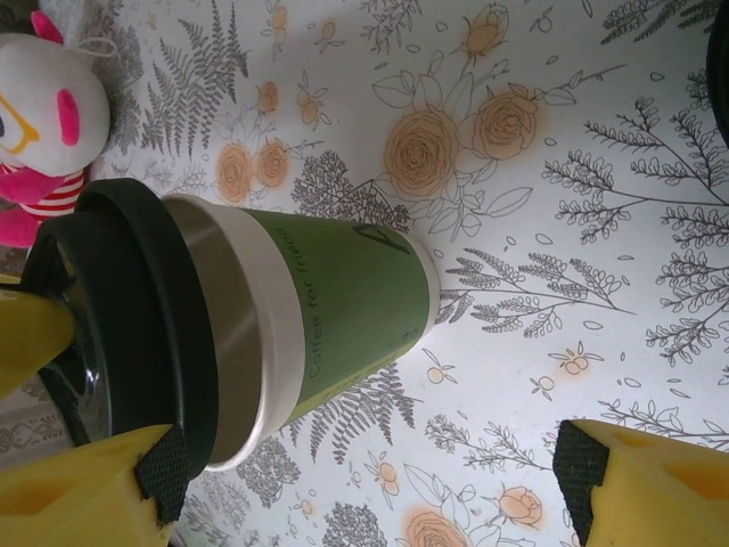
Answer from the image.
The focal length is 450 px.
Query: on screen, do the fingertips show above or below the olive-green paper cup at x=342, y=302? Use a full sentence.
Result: In the picture, the fingertips are below the olive-green paper cup at x=342, y=302.
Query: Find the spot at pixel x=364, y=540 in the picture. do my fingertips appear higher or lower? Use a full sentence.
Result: The fingertips are higher in the picture.
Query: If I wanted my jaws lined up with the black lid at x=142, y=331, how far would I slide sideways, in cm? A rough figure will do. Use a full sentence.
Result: The side-to-side move that centers the gripper on the black lid at x=142, y=331 is 5 centimeters left.
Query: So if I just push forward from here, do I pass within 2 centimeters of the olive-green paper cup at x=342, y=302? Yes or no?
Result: Yes.
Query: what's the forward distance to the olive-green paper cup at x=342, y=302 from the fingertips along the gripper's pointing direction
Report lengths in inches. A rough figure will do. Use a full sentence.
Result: Along the tool axis, the olive-green paper cup at x=342, y=302 sits beyond the tool tip by 2 inches.
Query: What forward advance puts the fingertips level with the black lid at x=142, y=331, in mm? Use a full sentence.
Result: The approach depth from the fingertips to the black lid at x=142, y=331 is about 16 millimeters.
